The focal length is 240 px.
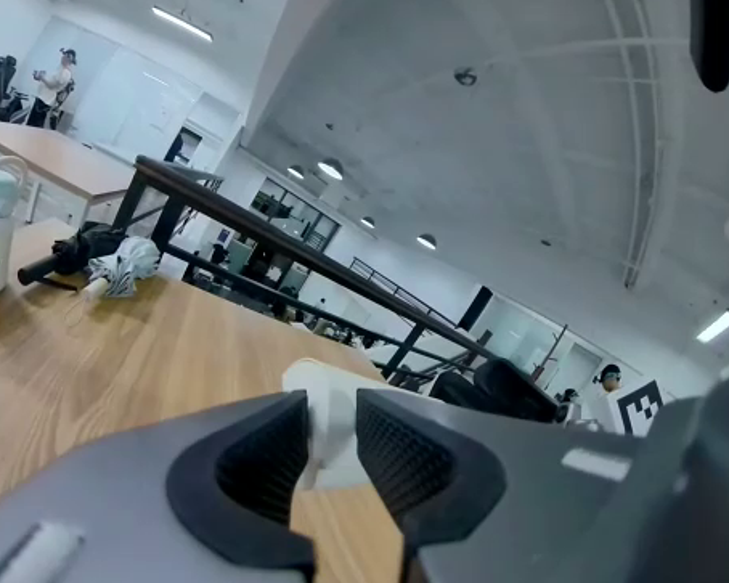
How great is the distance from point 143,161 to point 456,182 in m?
4.75

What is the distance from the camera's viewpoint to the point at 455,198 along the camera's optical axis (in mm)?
4807

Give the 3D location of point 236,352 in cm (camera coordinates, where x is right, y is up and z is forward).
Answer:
(-29.2, -14.7, 51.0)

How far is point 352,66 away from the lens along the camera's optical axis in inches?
101.33

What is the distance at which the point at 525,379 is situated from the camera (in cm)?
68.0

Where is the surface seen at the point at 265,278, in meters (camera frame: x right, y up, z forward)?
(-3.119, 0.385, 7.263)

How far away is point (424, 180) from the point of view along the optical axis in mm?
4760

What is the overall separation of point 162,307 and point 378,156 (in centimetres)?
525.1

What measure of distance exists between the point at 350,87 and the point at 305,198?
369.0cm

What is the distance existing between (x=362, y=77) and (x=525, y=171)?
8.858ft

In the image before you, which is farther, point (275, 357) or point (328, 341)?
point (328, 341)

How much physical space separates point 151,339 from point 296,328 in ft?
1.67

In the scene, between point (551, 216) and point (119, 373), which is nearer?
point (119, 373)

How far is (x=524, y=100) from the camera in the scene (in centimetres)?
196.4

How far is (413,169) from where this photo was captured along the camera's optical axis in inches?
180.89

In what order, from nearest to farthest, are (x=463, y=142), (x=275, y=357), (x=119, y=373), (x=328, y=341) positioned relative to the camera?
(x=119, y=373) < (x=275, y=357) < (x=328, y=341) < (x=463, y=142)

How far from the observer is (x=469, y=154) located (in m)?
3.36

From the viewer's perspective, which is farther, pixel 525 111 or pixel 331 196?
pixel 331 196

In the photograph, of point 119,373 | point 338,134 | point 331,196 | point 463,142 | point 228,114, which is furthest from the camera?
point 331,196

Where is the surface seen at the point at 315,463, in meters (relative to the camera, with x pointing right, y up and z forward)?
(-0.022, -0.085, 0.105)

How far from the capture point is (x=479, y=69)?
1888 millimetres

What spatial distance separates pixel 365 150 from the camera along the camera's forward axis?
4.71 meters

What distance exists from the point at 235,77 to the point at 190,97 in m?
0.93
